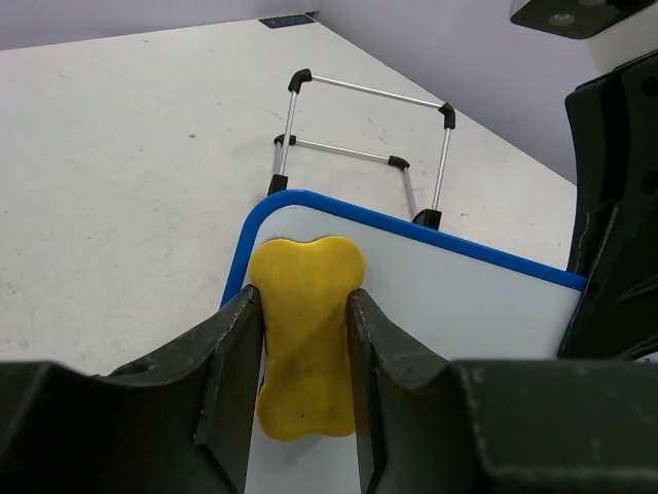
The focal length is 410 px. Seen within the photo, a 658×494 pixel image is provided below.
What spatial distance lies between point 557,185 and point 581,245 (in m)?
0.44

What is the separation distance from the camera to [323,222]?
5.95 inches

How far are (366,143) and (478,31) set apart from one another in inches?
11.23

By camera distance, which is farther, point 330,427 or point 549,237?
point 549,237

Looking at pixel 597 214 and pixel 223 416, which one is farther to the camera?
pixel 597 214

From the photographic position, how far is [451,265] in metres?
0.16

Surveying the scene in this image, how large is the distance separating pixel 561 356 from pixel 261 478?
0.430ft

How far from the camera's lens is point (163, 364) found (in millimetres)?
78

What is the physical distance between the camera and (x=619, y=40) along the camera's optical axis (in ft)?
0.55

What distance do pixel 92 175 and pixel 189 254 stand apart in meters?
0.12

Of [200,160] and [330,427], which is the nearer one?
[330,427]

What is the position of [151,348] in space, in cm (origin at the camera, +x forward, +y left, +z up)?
(27.1, 11.5, -6.6)

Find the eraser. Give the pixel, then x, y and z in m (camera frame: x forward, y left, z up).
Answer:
(306, 329), at (0.138, 0.005, -0.027)

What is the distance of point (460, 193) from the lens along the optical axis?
1.556 ft

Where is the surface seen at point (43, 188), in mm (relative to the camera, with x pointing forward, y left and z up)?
(333, 232, 52)

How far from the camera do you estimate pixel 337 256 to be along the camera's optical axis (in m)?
0.14

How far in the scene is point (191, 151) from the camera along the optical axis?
40.8 centimetres

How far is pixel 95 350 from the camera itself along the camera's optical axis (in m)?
0.26
